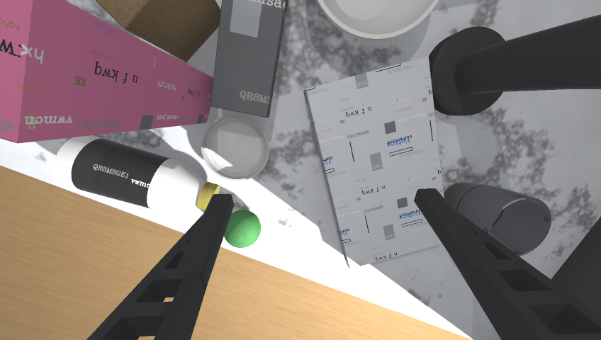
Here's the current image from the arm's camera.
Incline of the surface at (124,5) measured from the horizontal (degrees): 0
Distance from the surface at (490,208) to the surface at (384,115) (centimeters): 13.7
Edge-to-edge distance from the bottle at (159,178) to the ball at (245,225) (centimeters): 1.9
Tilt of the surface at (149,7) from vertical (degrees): 0
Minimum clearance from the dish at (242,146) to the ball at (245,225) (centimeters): 3.5
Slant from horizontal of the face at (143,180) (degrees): 19
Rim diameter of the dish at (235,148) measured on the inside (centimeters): 6.9
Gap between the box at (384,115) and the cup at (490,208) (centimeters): 0.8
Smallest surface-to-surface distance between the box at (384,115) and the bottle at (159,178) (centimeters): 11.6
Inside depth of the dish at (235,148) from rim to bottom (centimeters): 1.2
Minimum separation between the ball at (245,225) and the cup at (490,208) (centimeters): 22.6
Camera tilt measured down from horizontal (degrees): 76
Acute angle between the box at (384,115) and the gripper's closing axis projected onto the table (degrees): 77
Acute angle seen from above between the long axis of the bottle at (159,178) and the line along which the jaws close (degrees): 20
